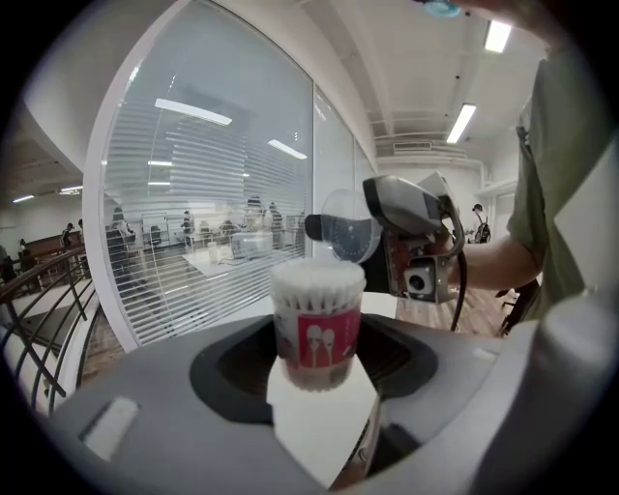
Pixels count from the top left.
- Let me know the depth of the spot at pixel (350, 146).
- 63 in
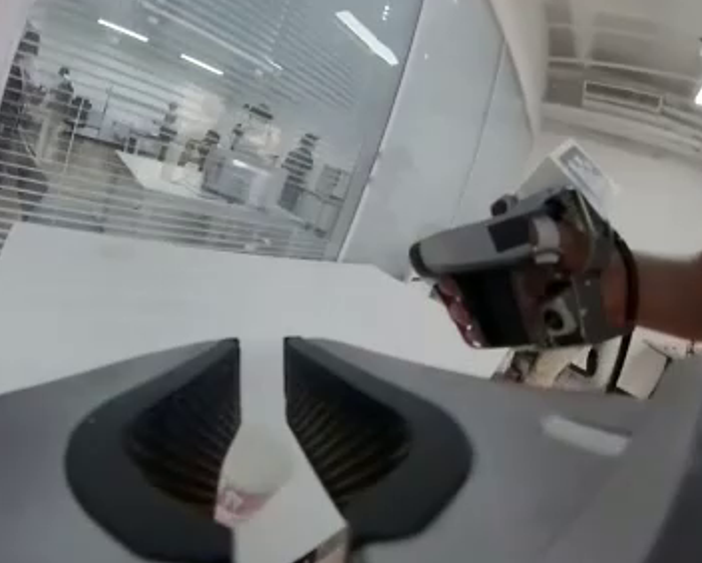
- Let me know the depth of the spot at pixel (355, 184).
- 40 in
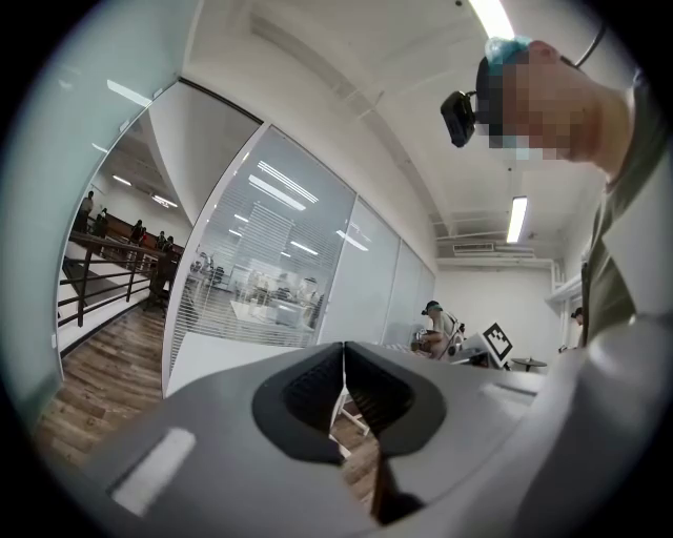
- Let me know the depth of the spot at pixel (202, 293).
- 30 in
